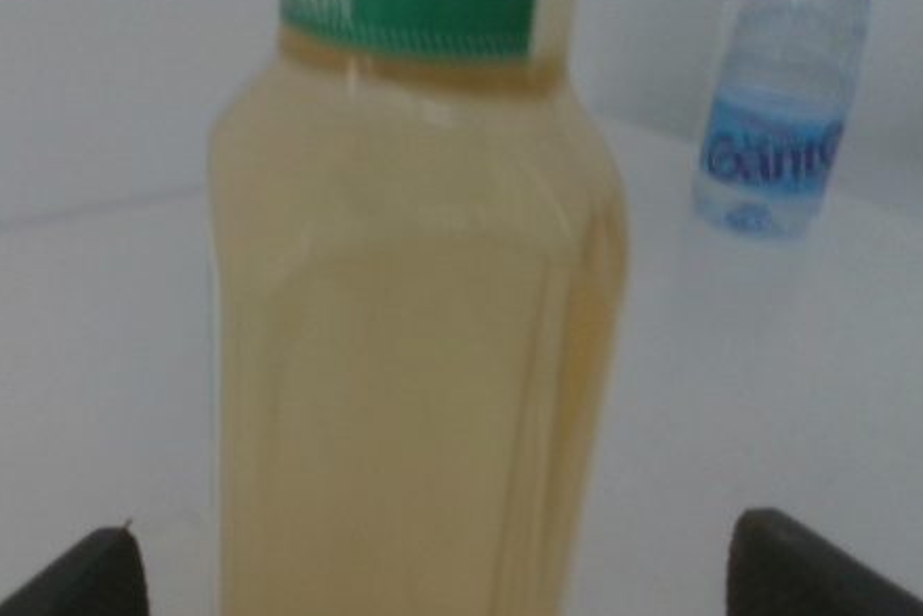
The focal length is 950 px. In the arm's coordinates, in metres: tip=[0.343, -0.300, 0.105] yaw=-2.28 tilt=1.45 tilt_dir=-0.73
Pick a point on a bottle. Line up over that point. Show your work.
Bottle: pixel (791, 62)
Where the gripper would land: below the picture
Error right in the picture ≈ 0.181 m
Error up in the picture ≈ 0.360 m
Picture right, in the arm's axes = (cos(yaw), sin(yaw)) = (cos(-2.28), sin(-2.28)) = (-0.651, -0.759)
Picture up, in the arm's axes = (-sin(yaw), cos(yaw)) = (0.759, -0.651)
Move = error right × picture right + error up × picture up = 0.181 × (-0.651, -0.759) + 0.360 × (0.759, -0.651) = (0.155, -0.372) m
New position = tip + move = (0.343, -0.300) + (0.155, -0.372) = (0.498, -0.672) m
Distance to move = √(0.155² + (-0.372)²) = 0.403 m
Already lined up (within 0.02 m)? 0.403 ≥ 0.02, so no
